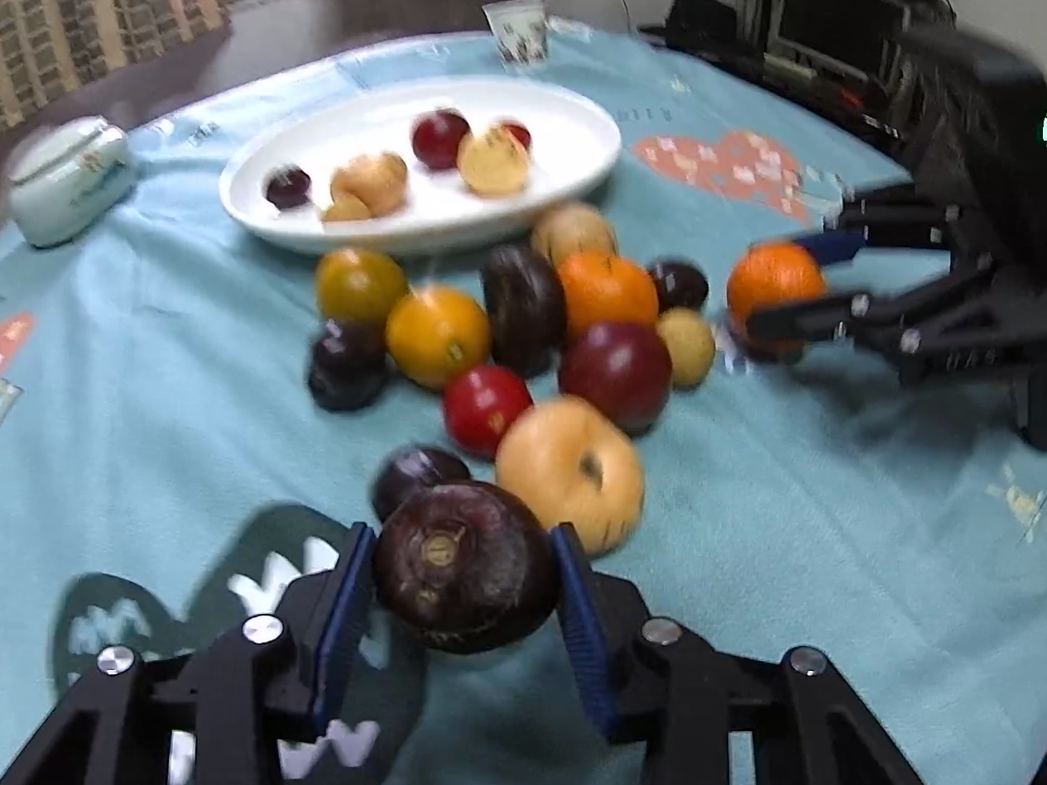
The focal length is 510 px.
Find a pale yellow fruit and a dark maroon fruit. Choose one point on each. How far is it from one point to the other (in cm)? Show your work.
Pale yellow fruit: at (573, 471), depth ≈ 13.4 cm
Dark maroon fruit: at (465, 571), depth ≈ 9.7 cm
Difference across the image ≈ 3.3 cm
Depth difference = 13.4 − 9.7 = 3.7 cm
Total distance = √(difference across the image² + depth difference²) = √(3.3² + 3.7²) = 5.0 cm
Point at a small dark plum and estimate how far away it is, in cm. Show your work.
Pixel: (420, 471)
Edges: (370, 495), (453, 454)
Span in pixels = √((453 − 370)² + (495 − 454)²) = 93 px
Physical span ≈ 2.8 cm
Depth = focal length × physical span ÷ span in pixels = 510 × 2.8 ÷ 93 = 15.4 cm
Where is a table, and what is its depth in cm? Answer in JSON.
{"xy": [833, 591], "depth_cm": 12.5}
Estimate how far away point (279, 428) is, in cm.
18.5
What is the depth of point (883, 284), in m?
0.222
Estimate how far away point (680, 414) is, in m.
0.179
